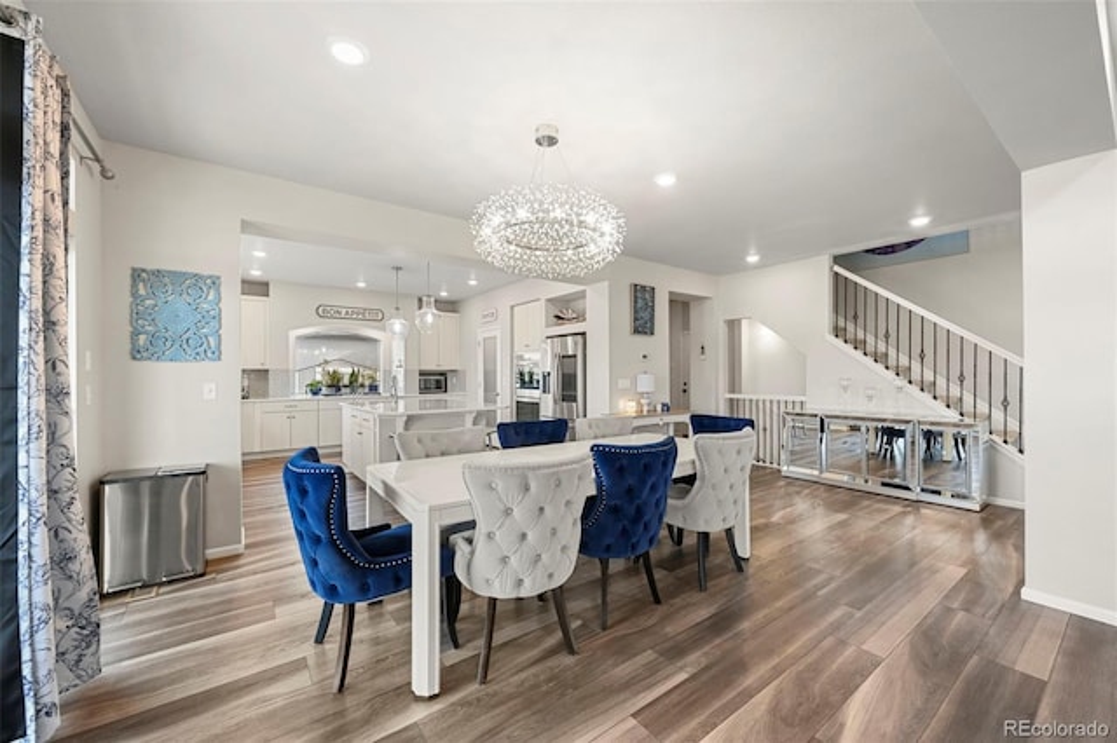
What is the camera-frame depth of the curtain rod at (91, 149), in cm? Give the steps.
Opposite edges: (71, 115), (114, 179)
Actual size across the view: about 42.9 cm
Size in the image = sqrt((114 - 71)^2 + (179 - 115)^2) = 77 px
Focal length: about 460 px
Depth = focal length * actual size / size in the image = 460 * 42.9 / 77 = 256.3 cm
